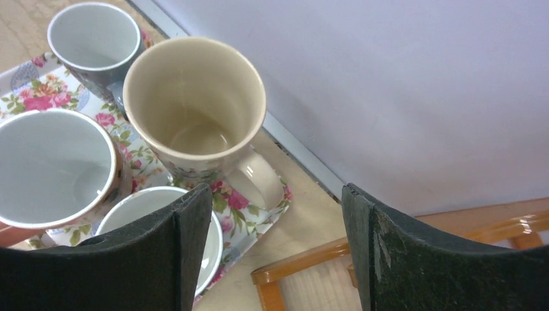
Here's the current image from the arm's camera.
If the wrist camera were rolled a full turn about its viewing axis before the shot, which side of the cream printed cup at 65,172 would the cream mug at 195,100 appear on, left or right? Right
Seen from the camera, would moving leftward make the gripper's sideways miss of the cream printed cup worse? No
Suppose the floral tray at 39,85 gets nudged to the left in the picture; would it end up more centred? No
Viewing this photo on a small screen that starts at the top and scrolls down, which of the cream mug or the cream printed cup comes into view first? The cream mug
